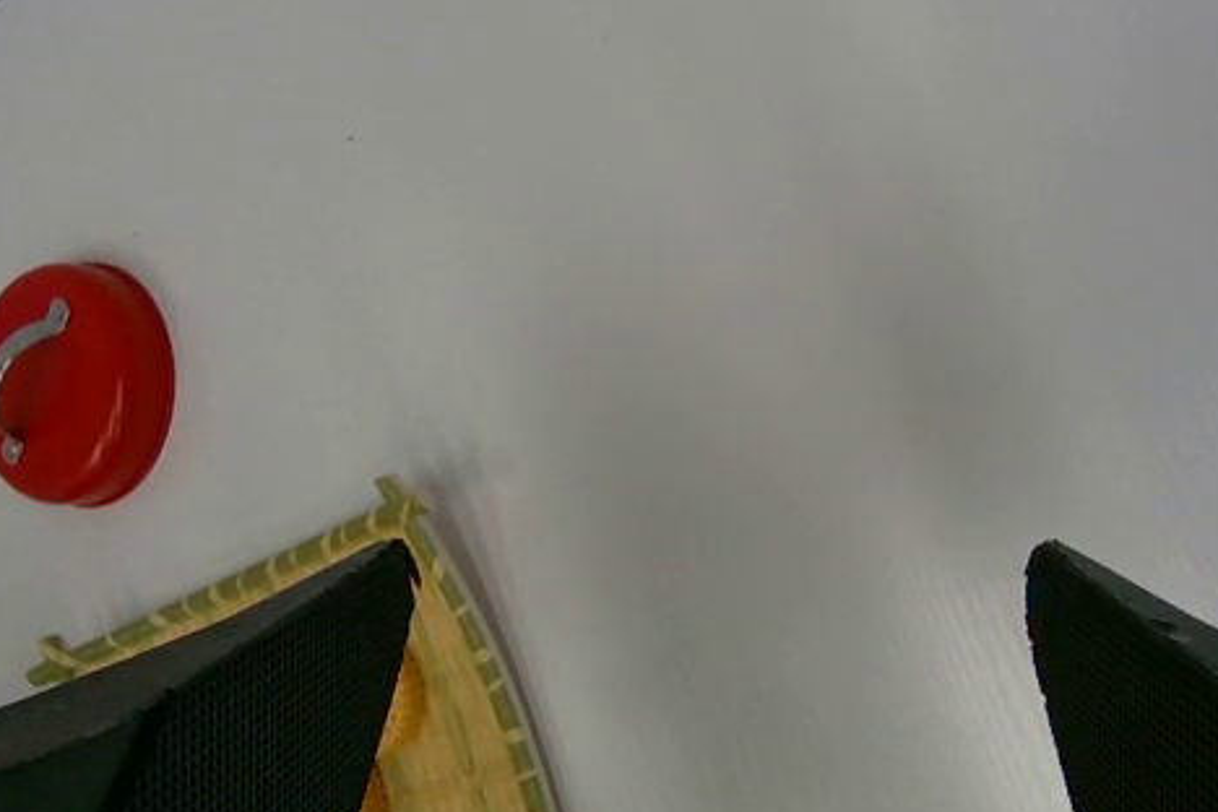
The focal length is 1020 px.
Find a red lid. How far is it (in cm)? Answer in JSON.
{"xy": [74, 365], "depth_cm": 42.7}
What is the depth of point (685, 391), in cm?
34.1
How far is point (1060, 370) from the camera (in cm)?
29.5
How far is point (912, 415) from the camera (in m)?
0.312
